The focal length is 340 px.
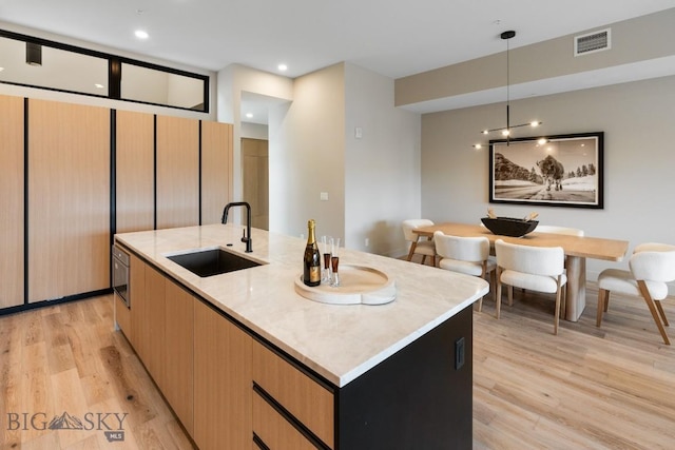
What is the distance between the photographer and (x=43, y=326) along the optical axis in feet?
10.5

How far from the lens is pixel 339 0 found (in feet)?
10.7

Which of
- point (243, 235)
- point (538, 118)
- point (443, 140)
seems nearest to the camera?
point (243, 235)

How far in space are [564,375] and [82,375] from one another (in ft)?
11.0

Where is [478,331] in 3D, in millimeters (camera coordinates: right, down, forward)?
(1286, 973, 3150)

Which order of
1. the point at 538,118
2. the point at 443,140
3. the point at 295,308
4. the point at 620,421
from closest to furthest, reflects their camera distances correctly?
the point at 295,308, the point at 620,421, the point at 538,118, the point at 443,140

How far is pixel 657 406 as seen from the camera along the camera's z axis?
2.08 meters

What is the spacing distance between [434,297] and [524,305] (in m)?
2.95

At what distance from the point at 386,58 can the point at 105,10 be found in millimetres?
3270

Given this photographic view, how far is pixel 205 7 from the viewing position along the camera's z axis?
3.39 meters

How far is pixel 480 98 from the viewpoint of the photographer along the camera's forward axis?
17.0 ft

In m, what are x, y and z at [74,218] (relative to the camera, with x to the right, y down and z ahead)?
(-2.90, -0.07, 3.80)

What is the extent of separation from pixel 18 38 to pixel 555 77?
20.0 feet

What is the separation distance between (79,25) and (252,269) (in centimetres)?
381

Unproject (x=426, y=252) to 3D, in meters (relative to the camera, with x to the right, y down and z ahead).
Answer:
(1.16, 0.36, 4.50)

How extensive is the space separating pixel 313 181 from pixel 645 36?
421 centimetres

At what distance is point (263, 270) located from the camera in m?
1.85

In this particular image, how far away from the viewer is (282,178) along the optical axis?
6023 millimetres

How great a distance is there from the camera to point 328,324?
117 cm

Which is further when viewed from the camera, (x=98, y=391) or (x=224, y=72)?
(x=224, y=72)

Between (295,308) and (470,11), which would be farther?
(470,11)

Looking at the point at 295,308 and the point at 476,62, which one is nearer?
the point at 295,308

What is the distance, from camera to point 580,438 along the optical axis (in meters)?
1.82
